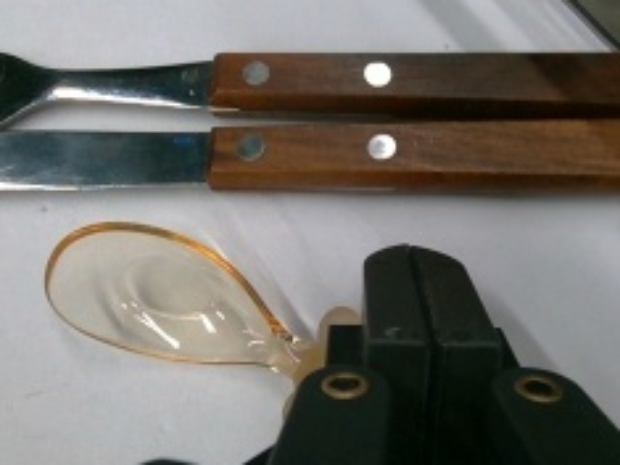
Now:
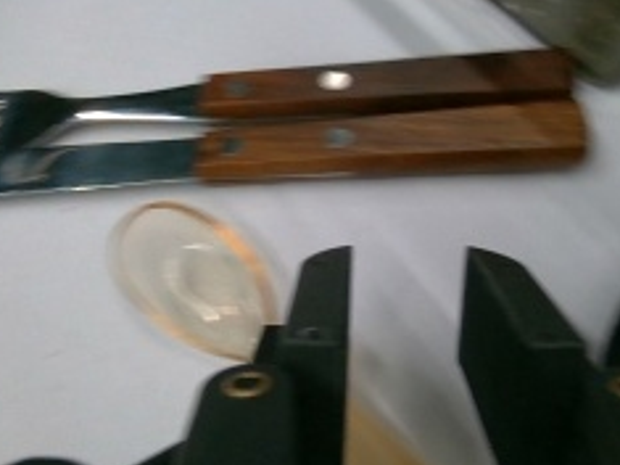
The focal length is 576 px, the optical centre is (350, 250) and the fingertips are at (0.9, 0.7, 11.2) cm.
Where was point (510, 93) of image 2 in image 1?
[580, 105]
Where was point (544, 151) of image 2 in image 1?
[619, 179]
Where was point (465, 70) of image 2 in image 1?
[531, 73]
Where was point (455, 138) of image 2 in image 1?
[517, 157]
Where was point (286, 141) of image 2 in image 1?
[318, 146]
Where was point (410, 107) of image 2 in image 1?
[464, 113]
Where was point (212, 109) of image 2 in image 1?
[226, 98]
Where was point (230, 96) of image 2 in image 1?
[248, 83]
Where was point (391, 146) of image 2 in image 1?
[443, 162]
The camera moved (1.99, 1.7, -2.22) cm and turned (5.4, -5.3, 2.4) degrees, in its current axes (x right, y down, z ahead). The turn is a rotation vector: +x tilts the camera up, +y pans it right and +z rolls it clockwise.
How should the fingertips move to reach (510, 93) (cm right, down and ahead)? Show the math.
In image 1: (580, 105)
Lens distortion: small
Without the rotation = (580, 105) rotated by (-5.4, 5.3, -2.4) degrees = (633, 146)
Shift in x = 633 - 510 = 123 px
Pixels from centre = 633 - 350 = 283 px
Depth = (focal length * move right - pixels from centre * move ahead) / shift = (576 * 1.99 - 283 * (-2.22)) / 123 = (1146.24 - (-628.26)) / 123 = 1774.5 / 123 = 14.4 cm
Right of the camera = (x - centre x) * depth / focal length = (510 - 350) * 14.4 / 576 = 4.0 cm
Down from the camera = (y - centre y) * depth / focal length = (93 - 250) * 14.4 / 576 = -3.9 cm
From the fingertips = (right, down, depth) - fingertips = (4.0, -3.9, 14.4) - (0.9, 0.7, 11.2) = (3.1, -4.6, 3.2) cm
Would the fingertips close on that exact spot? no
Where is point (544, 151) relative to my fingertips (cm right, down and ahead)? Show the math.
In image 1: (619, 179)
Lens distortion: small
Without the rotation = (619, 179) rotated by (-5.4, 5.3, -2.4) degrees = (682, 219)
Shift in x = 682 - 544 = 138 px
Pixels from centre = 682 - 350 = 332 px
Depth = (focal length * move right - pixels from centre * move ahead) / shift = (576 * 1.99 - 332 * (-2.22)) / 138 = (1146.24 - (-737.04)) / 138 = 1883.28 / 138 = 13.6 cm
Right of the camera = (x - centre x) * depth / focal length = (544 - 350) * 13.6 / 576 = 4.6 cm
Down from the camera = (y - centre y) * depth / focal length = (151 - 250) * 13.6 / 576 = -2.3 cm
From the fingertips = (right, down, depth) - fingertips = (4.6, -2.3, 13.6) - (0.9, 0.7, 11.2) = (3.7, -3.0, 2.4) cm
Would the fingertips close on that exact spot? no
